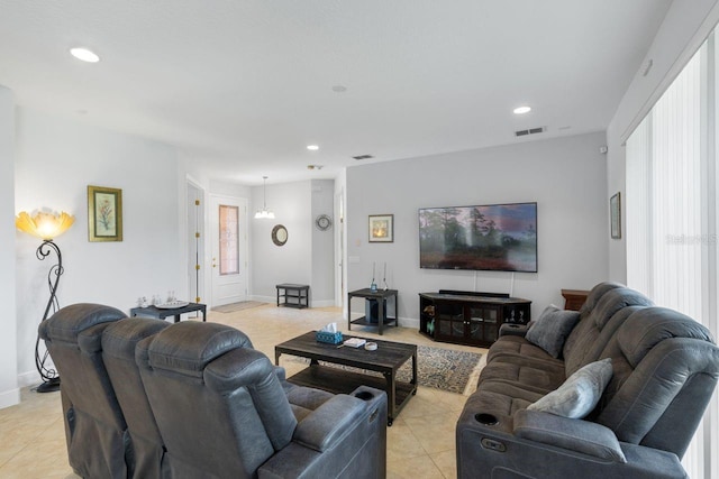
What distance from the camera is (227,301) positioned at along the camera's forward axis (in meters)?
7.79

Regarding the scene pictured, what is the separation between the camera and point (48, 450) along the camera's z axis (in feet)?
7.99

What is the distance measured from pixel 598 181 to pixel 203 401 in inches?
193

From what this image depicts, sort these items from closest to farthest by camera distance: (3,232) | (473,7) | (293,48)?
(473,7) < (293,48) < (3,232)

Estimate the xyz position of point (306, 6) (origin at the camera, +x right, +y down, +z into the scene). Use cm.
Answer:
(-30, -130, 198)

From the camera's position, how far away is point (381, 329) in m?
5.23

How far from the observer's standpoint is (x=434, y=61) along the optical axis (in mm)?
2602

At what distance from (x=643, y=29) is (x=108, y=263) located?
207 inches

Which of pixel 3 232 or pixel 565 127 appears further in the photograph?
pixel 565 127

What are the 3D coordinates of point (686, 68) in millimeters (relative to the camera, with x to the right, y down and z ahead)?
(1763, -919, 1923)

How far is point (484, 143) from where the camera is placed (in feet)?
15.9

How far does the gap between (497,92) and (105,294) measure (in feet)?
15.1

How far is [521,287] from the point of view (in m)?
4.85

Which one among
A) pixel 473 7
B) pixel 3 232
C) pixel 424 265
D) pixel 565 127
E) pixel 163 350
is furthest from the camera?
pixel 424 265

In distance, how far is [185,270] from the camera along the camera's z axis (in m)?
5.02

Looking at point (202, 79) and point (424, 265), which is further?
point (424, 265)

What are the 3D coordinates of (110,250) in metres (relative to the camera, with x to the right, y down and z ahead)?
(-2.86, 0.13, 4.10)

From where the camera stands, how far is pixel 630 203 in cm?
321

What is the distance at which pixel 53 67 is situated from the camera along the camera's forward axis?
2.64 m

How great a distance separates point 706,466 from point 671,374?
75cm

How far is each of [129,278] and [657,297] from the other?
17.0 ft

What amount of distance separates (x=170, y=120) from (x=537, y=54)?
11.5 ft

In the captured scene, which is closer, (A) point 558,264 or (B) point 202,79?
(B) point 202,79
